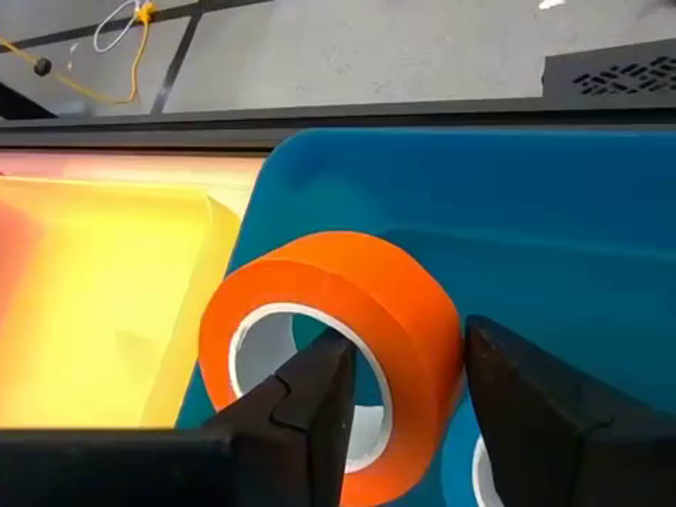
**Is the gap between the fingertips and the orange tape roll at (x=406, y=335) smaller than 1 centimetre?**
no

